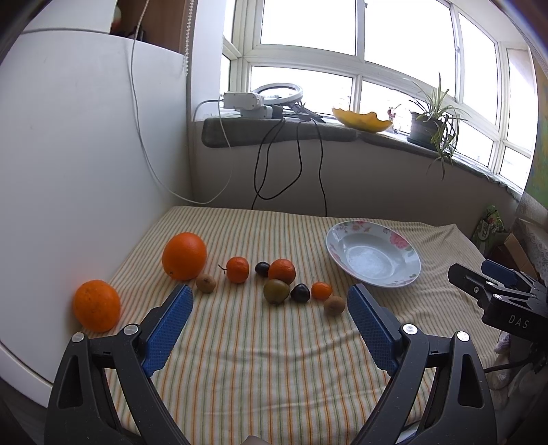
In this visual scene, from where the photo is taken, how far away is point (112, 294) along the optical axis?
20.3 cm

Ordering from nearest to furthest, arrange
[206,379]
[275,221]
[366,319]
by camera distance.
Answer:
[366,319], [206,379], [275,221]

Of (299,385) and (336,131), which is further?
(336,131)

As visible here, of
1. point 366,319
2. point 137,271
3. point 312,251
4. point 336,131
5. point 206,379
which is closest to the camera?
point 366,319

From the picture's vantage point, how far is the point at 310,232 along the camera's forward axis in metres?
0.409

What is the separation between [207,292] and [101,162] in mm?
253

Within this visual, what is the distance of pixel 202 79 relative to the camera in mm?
500

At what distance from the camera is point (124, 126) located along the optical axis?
0.864 ft

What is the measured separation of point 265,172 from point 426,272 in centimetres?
45.8

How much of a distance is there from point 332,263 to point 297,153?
320 mm

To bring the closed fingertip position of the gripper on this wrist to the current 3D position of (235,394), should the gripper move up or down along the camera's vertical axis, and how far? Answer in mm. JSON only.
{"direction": "down", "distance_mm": 128}

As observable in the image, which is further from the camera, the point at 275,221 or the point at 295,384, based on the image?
the point at 275,221

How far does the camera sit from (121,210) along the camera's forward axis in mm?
295

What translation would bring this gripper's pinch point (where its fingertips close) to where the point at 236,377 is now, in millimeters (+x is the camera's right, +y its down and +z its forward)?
(-34, 117, 42)

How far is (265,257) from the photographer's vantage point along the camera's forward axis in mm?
343

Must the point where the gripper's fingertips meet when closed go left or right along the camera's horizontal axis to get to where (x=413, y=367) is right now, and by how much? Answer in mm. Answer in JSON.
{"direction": "right", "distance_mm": 48}

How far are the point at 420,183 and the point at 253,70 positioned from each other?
1.102 metres

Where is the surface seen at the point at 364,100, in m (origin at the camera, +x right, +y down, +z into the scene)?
(0.598, -0.808, 1.057)

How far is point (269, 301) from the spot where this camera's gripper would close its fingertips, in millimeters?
140

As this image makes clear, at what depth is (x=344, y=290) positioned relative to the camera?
0.287 meters

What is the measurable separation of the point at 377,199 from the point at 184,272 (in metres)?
0.569

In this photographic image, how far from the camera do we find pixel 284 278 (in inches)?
10.82

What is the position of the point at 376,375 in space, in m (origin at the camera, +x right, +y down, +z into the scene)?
(0.119, 0.165, 0.168)

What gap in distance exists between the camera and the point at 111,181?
0.261 metres

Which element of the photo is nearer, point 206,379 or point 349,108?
point 206,379

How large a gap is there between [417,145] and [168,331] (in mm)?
712

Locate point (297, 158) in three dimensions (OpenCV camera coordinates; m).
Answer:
(0.073, -0.184, 0.534)
